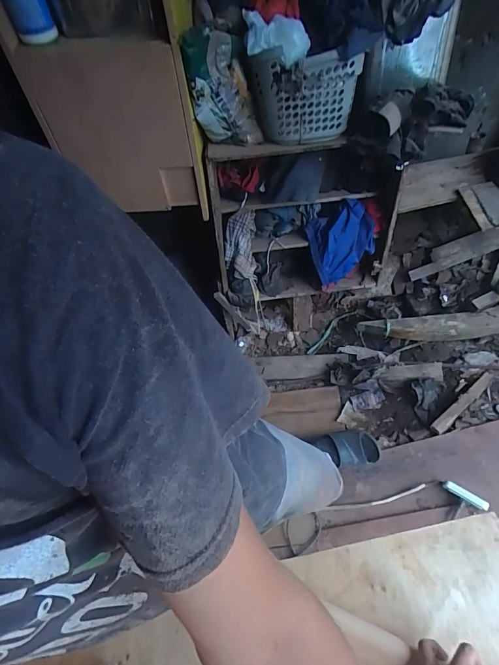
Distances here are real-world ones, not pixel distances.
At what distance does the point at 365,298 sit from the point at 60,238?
1.571 meters

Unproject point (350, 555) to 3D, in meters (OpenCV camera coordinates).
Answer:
(0.140, 0.309, 0.519)

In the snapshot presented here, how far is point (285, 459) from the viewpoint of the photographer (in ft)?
1.897

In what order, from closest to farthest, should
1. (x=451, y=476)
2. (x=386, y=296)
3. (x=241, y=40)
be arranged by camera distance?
1. (x=241, y=40)
2. (x=451, y=476)
3. (x=386, y=296)

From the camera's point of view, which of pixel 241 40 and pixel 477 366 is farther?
pixel 477 366

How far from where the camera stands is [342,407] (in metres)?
1.424

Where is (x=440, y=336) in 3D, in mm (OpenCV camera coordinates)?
(692, 15, 1358)

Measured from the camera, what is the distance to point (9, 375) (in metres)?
0.122

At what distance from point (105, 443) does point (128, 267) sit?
0.231 feet

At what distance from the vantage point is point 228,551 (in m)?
0.193

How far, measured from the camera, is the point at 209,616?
201 millimetres

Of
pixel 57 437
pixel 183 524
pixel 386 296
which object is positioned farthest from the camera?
pixel 386 296

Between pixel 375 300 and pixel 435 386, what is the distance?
1.345 feet

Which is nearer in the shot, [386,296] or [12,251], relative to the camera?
[12,251]

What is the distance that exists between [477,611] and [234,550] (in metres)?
0.453

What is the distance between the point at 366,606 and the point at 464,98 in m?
1.237

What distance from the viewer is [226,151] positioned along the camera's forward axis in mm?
1133

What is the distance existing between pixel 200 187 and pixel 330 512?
1.127 m

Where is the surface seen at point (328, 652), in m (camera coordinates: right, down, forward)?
(0.053, 0.213, 0.250)

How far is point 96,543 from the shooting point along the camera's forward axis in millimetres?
239

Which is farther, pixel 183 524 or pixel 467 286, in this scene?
pixel 467 286

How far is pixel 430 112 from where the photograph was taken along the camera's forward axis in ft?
3.258

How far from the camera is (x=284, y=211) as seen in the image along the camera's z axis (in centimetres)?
137.7
